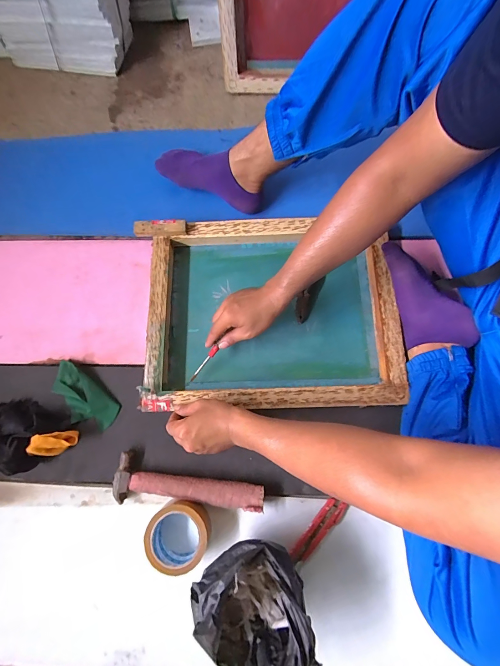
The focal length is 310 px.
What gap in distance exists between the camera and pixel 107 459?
0.565m

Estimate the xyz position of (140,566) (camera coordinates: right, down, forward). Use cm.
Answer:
(-18.7, 39.9, 52.6)

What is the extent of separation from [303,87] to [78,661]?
94.5 cm

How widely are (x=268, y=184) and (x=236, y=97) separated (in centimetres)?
25.4

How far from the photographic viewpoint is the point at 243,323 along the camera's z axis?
50.6 cm

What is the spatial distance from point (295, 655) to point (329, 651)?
13.8 cm

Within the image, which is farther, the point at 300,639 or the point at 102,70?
the point at 102,70

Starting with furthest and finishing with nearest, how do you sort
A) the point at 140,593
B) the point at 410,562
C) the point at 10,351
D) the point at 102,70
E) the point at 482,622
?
the point at 102,70 > the point at 10,351 > the point at 140,593 > the point at 410,562 > the point at 482,622

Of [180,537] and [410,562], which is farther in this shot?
[180,537]

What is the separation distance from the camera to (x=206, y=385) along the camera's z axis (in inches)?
23.32

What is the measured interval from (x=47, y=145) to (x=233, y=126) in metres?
0.424

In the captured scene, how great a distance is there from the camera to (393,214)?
1.356 ft

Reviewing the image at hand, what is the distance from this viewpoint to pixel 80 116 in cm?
76.2

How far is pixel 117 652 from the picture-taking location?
19.37 inches

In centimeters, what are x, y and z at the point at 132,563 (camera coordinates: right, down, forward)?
(-20.2, 39.6, 52.8)

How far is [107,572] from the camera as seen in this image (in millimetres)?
526

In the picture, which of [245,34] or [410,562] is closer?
[410,562]

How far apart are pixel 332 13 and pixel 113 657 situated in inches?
48.14

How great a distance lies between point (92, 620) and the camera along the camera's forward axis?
0.504 meters

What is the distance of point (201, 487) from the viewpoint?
52.4 cm

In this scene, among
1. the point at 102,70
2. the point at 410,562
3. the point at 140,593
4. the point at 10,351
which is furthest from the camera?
the point at 102,70

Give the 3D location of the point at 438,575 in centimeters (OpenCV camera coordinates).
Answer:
(23.8, 30.7, 38.9)

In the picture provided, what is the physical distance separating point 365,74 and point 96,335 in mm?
614
